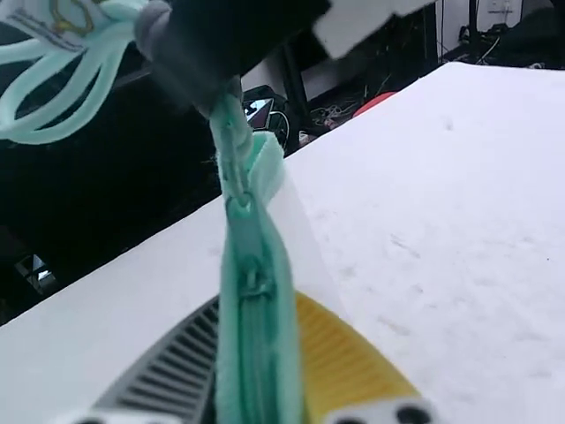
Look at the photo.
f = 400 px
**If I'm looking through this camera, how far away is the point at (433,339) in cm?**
I'd say 30.3 centimeters.

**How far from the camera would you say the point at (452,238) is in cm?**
38.3 centimeters, roughly.

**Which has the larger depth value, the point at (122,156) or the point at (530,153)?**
Probably the point at (122,156).

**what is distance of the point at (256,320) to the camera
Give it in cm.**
About 11.4 centimeters.

